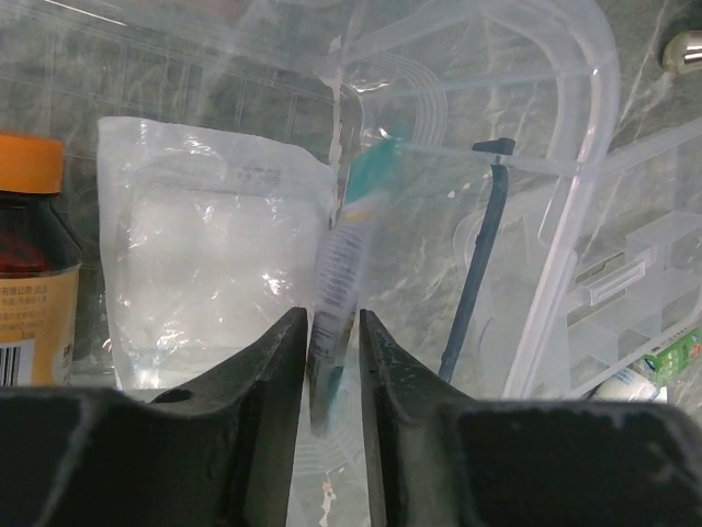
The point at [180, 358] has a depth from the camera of 7 in.
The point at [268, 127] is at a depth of 7 in.
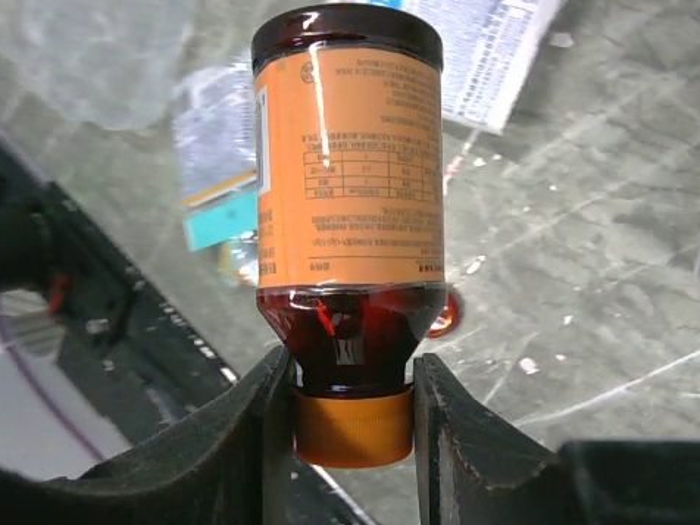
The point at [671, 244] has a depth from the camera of 9 in.
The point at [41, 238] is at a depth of 17 in.
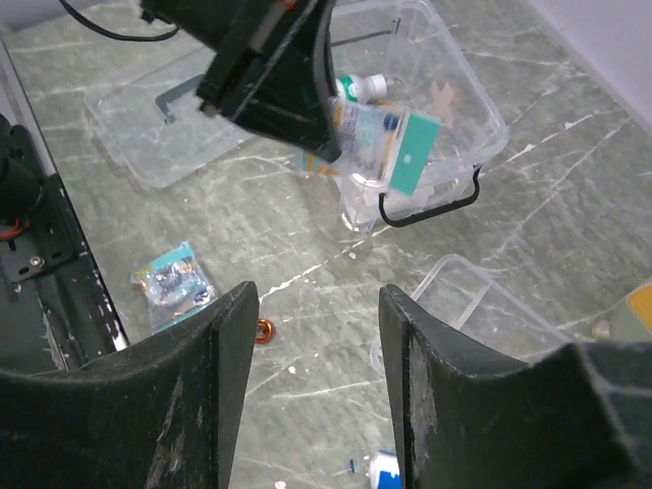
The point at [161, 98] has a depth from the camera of 21 in.
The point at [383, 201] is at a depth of 17 in.
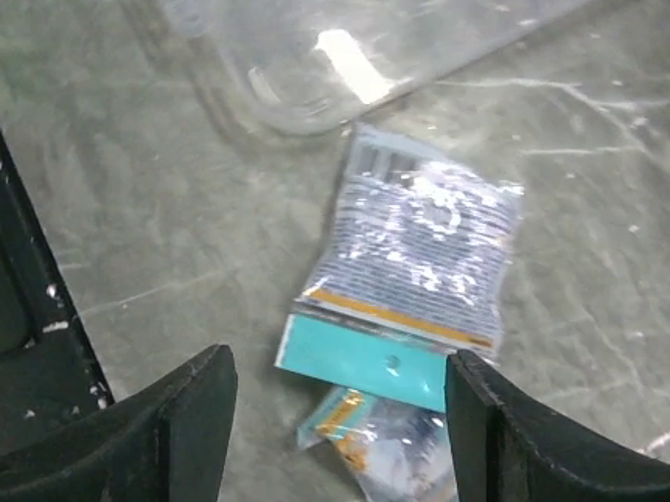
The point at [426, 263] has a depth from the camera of 9 in.
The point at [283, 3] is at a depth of 10 in.
